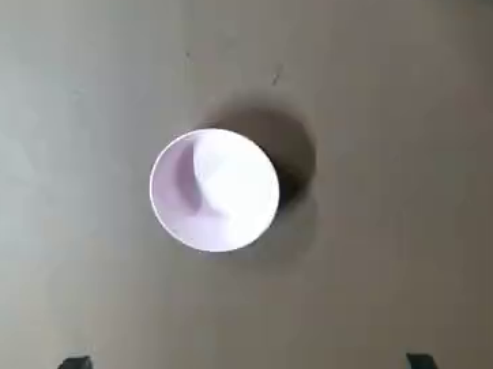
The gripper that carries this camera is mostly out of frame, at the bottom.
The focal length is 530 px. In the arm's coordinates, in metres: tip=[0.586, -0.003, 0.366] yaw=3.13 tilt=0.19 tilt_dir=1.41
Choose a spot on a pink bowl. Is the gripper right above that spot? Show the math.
Pink bowl: at (215, 188)
Spot straight below the gripper: (284, 119)
Offset right in the image: about -0.069 m
Offset up in the image: about -0.069 m
Image right, in the arm's axes = (cos(yaw), sin(yaw)) = (cos(3.13), sin(3.13)) = (-1.000, 0.012)
Image up, in the arm's axes = (-sin(yaw), cos(yaw)) = (-0.012, -1.000)
Move = offset right * image right + offset up * image up = -0.069 * (-1.000, 0.012) + (-0.069) * (-0.012, -1.000) = (0.070, 0.068) m
Target = tip + move = (0.586, -0.003) + (0.070, 0.068) = (0.656, 0.065) m
Distance to move = sqrt(0.070^2 + 0.068^2) = 0.098 m
Lined up (within 0.02 m)? 0.098 >= 0.02, so no
